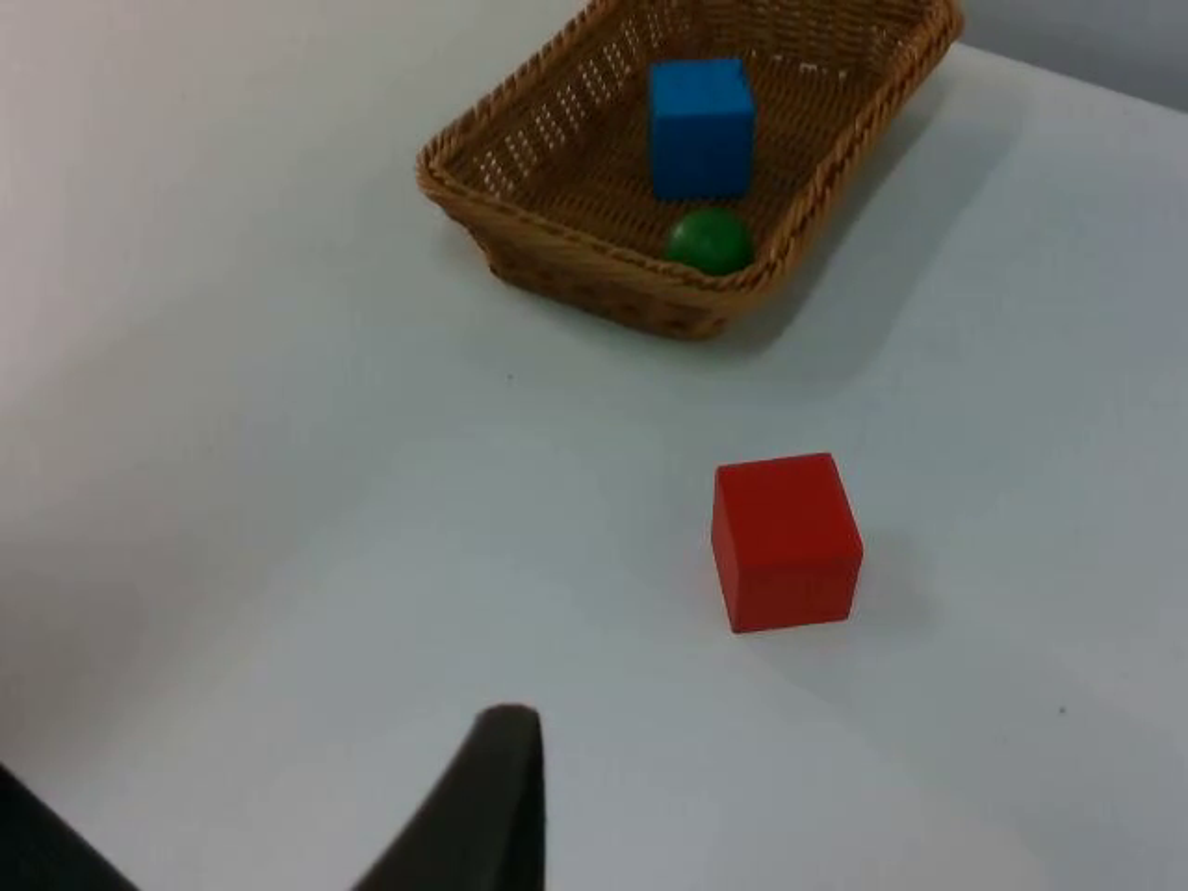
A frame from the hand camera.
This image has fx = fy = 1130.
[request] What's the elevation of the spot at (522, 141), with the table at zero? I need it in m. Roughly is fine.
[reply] 0.04m
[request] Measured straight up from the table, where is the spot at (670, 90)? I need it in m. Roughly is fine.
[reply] 0.07m
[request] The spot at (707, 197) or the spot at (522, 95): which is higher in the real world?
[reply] the spot at (522, 95)
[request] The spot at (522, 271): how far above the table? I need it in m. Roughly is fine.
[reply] 0.02m
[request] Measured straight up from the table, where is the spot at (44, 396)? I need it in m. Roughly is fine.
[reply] 0.00m
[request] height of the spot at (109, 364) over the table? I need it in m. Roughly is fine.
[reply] 0.00m
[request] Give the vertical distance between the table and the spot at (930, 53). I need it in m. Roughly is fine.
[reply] 0.06m
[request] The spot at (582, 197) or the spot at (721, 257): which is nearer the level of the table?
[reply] the spot at (582, 197)
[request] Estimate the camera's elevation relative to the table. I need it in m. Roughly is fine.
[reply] 0.39m
